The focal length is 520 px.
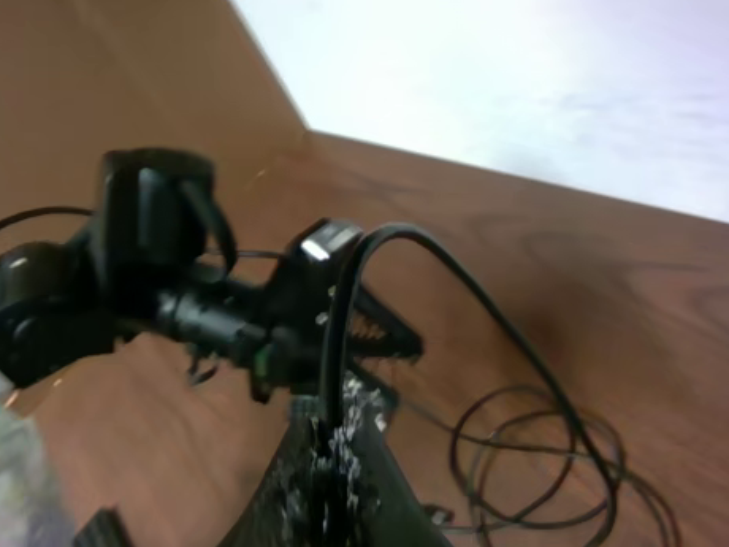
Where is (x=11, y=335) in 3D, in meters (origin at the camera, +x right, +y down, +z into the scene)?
(-0.194, 0.034, 0.266)

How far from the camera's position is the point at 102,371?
905 millimetres

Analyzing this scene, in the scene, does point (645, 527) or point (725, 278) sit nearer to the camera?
point (645, 527)

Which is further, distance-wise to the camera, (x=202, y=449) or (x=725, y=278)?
(x=202, y=449)

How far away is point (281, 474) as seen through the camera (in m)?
0.069

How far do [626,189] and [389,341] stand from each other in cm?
48.9

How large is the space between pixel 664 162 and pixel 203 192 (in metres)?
0.519

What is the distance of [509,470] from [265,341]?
344mm

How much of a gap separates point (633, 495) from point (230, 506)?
444mm

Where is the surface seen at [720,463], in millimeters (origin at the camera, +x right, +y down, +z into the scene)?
(305, 164, 465)

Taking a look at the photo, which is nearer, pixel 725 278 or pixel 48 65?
pixel 725 278

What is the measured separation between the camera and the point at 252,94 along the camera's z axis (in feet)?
3.327

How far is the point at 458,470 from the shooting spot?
0.547 m

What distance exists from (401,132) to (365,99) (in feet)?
0.279

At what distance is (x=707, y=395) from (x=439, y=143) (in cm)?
51.0

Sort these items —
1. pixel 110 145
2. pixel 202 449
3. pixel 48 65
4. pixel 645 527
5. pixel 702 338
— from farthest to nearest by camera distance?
1. pixel 110 145
2. pixel 48 65
3. pixel 202 449
4. pixel 702 338
5. pixel 645 527

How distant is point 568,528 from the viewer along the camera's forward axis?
47.8 centimetres

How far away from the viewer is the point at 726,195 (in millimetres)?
573

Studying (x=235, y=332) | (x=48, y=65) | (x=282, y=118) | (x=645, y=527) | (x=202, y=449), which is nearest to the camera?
(x=235, y=332)

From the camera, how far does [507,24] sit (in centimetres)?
57.9

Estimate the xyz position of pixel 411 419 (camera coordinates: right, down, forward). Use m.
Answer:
(0.053, 0.170, 0.606)

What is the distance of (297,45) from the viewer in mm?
893

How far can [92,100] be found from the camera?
2.724 ft
